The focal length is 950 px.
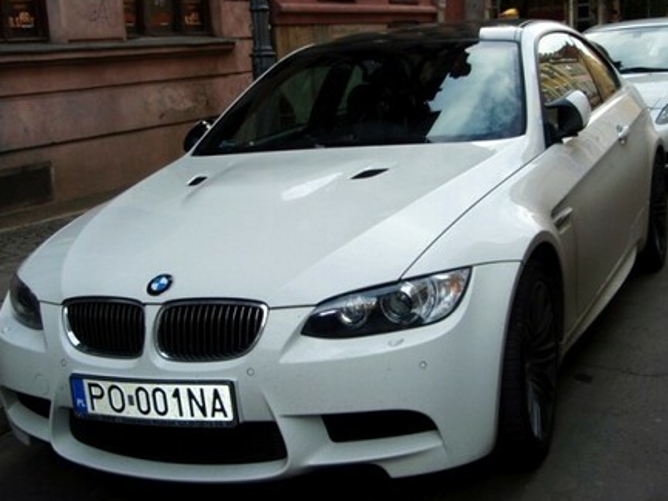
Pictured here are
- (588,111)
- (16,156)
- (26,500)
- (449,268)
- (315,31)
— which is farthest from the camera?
(315,31)

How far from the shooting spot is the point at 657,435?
145 inches

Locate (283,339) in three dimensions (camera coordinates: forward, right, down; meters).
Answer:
(2.84, -0.15, 0.27)

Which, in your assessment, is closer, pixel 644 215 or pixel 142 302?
pixel 142 302

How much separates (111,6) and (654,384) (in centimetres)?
703

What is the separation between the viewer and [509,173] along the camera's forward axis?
366 centimetres

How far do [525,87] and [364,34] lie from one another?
1.16 m

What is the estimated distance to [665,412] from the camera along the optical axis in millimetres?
3901

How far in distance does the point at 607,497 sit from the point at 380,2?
1333 centimetres

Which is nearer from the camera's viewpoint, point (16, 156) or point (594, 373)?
point (594, 373)

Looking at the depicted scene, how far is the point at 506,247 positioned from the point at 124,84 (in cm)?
714

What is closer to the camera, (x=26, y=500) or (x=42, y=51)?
(x=26, y=500)

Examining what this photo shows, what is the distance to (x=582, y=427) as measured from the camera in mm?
3796

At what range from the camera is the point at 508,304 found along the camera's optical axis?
3081 mm

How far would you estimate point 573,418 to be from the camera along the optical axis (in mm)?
3889

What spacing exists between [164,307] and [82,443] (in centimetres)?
61

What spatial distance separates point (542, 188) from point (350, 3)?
11.4m

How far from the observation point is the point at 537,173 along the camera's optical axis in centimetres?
380

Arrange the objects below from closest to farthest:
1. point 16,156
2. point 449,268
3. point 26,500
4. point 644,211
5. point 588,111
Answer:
1. point 449,268
2. point 26,500
3. point 588,111
4. point 644,211
5. point 16,156

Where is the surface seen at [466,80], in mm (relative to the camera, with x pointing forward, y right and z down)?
(4335, 608, -778)

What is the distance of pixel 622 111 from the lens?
17.8 feet

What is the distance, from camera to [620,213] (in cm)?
482

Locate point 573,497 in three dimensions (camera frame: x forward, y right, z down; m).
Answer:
(3.23, 0.81, 0.83)
